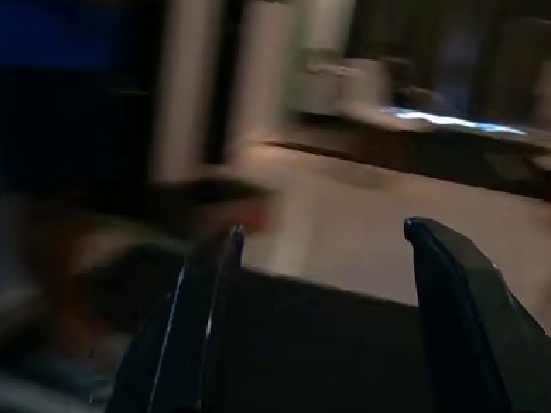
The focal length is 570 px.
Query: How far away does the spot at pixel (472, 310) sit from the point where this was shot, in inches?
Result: 3.1 inches
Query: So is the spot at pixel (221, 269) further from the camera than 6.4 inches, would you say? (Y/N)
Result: N
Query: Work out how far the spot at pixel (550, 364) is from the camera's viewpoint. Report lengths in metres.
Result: 0.072 metres
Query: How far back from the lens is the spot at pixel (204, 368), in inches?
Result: 2.9 inches
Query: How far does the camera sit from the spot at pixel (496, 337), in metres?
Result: 0.077 metres
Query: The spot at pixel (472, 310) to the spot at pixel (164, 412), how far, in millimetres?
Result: 42 millimetres
